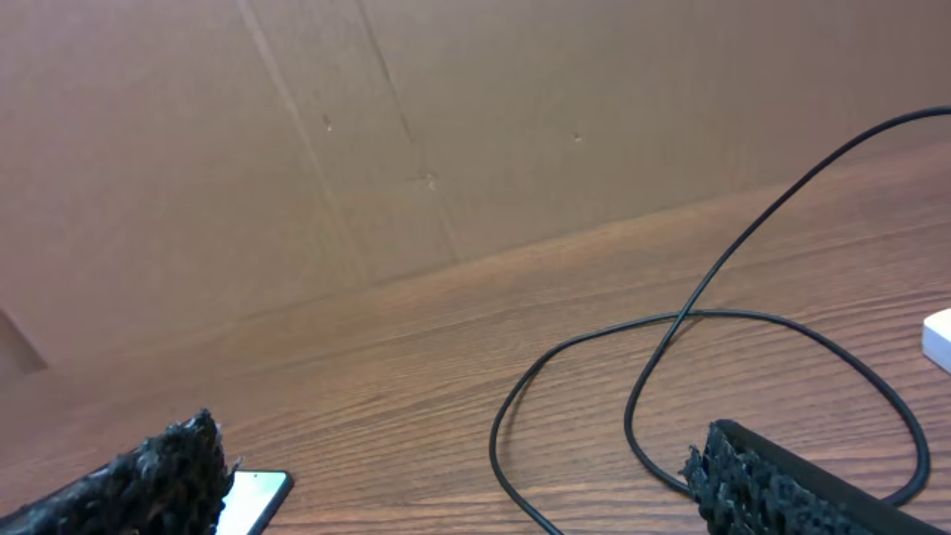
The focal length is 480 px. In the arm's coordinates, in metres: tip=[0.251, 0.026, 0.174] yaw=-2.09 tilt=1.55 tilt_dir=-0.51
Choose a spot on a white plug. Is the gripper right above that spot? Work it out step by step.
White plug: at (936, 336)
Spot straight below the gripper: below the picture
Gap right in the picture ≈ 0.225 m
Gap up in the picture ≈ 0.162 m
Picture right, in the arm's axes = (cos(yaw), sin(yaw)) = (cos(-2.09), sin(-2.09)) = (-0.496, -0.868)
Picture up, in the arm's axes = (-sin(yaw), cos(yaw)) = (0.868, -0.496)
Move = gap right × picture right + gap up × picture up = 0.225 × (-0.496, -0.868) + 0.162 × (0.868, -0.496) = (0.029, -0.276) m
Goal = tip + move = (0.251, 0.026) + (0.029, -0.276) = (0.280, -0.250) m
Distance to move = √(0.029² + (-0.276)²) = 0.278 m
Lined up (within 0.02 m)? 0.278 ≥ 0.02, so no
